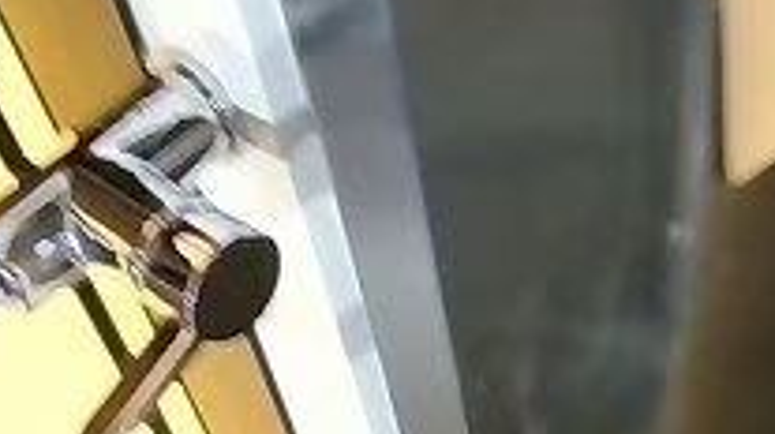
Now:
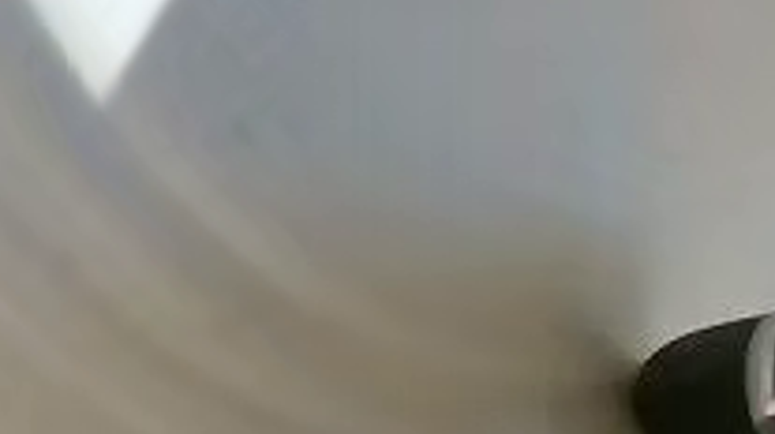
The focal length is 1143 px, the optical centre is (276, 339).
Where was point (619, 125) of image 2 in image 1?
out of view
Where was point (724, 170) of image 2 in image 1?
out of view
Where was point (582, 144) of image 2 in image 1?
out of view
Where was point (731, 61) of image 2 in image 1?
out of view
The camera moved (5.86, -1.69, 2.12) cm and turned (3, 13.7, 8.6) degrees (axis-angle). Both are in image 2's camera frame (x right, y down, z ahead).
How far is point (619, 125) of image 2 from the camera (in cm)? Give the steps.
Match in image 1: out of view, so can't triangulate
Depth ≈ 12.7 cm
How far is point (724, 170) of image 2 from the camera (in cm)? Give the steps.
Match in image 1: out of view, so can't triangulate
Depth ≈ 13.1 cm
